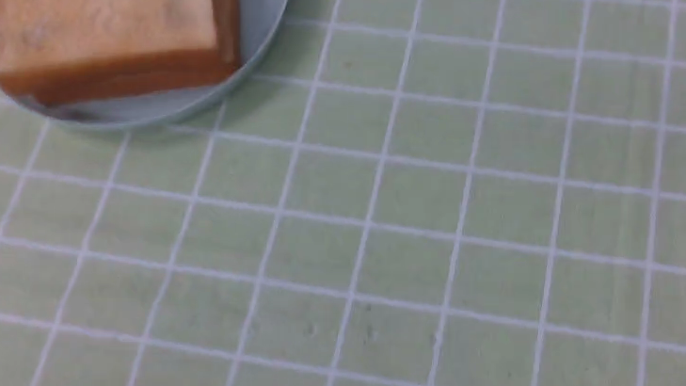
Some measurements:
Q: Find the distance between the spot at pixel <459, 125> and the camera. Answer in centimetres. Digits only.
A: 46
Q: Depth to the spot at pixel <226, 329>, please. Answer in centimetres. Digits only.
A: 43
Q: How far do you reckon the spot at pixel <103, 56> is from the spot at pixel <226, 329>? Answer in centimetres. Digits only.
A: 16
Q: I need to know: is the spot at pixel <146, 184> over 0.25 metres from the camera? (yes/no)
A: yes
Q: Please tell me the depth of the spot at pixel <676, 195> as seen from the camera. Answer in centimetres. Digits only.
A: 42
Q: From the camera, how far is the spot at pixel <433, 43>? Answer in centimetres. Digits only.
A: 48
